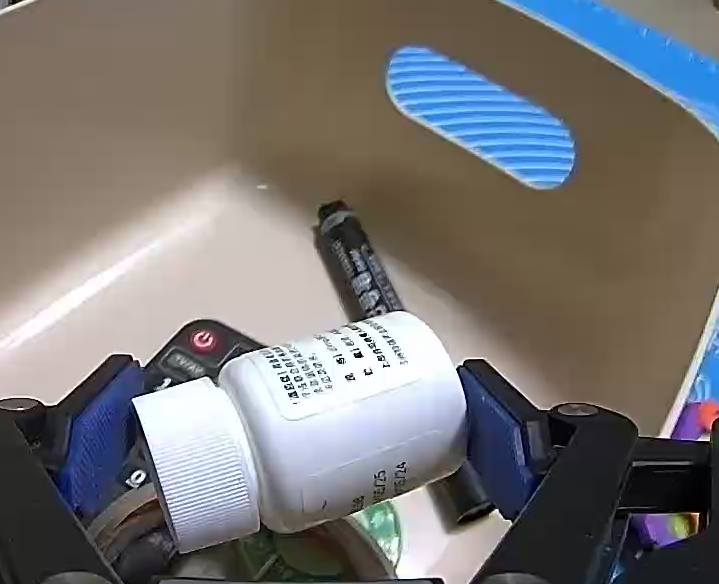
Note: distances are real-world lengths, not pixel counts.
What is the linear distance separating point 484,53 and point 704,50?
152.5 centimetres

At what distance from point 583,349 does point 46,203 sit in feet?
0.659

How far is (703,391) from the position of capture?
11.60 inches

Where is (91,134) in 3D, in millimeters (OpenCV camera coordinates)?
(-94, -54, 247)

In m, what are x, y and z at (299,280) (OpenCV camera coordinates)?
(-0.024, -0.004, 0.298)

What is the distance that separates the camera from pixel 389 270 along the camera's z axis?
0.308m

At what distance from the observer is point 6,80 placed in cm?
20.4

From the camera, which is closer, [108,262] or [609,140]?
[609,140]

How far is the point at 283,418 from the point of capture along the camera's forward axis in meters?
0.120

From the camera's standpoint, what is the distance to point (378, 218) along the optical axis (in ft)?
1.017

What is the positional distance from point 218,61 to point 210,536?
20.7 centimetres

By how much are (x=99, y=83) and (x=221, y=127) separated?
7.2 centimetres

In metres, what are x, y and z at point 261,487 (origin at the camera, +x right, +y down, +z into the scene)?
(-0.016, 0.033, 0.121)

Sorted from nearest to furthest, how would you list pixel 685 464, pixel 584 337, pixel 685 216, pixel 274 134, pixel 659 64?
pixel 685 464 < pixel 685 216 < pixel 584 337 < pixel 274 134 < pixel 659 64

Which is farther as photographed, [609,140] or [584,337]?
[584,337]

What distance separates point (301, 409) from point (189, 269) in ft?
0.598

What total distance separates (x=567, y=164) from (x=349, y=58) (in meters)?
0.155

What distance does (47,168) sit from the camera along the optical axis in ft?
0.783

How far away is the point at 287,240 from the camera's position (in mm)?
310

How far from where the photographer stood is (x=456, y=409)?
12.8cm

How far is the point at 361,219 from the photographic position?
31.3 centimetres

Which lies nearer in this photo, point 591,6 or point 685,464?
point 685,464

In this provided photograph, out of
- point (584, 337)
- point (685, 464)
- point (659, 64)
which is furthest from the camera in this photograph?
point (659, 64)
